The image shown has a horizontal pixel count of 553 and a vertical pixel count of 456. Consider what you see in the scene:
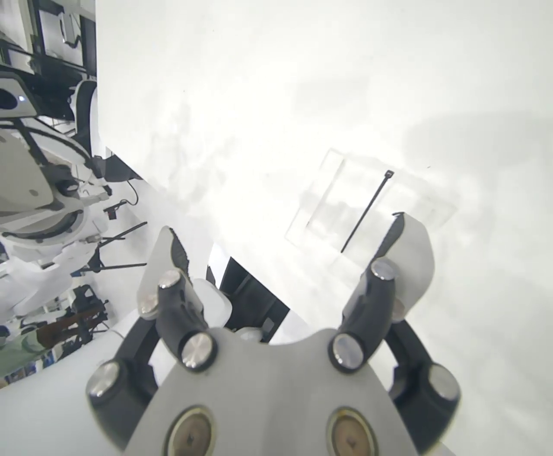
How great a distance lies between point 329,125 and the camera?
0.625 feet

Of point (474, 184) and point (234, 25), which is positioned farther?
point (234, 25)

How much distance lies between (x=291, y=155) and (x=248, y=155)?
6.3cm

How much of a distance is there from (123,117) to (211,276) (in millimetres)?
675

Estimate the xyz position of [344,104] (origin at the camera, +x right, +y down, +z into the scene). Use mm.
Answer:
(60, -106, 180)

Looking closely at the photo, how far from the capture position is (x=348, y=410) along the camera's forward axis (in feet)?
0.155

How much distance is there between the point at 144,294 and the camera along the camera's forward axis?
8.4cm

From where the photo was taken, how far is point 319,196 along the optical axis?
0.208 meters

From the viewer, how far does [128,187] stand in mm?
2040

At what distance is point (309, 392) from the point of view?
5.0cm

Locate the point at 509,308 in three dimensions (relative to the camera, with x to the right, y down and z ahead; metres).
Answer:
(0.171, 0.067, 0.144)

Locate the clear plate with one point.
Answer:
(427,202)

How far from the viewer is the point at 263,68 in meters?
0.217

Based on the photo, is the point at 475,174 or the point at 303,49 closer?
the point at 475,174

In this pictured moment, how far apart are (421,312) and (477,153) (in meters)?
0.137

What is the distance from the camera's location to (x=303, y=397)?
4.9cm

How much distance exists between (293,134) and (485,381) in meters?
0.279

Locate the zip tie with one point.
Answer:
[367, 210]

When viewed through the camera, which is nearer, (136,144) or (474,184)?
(474,184)
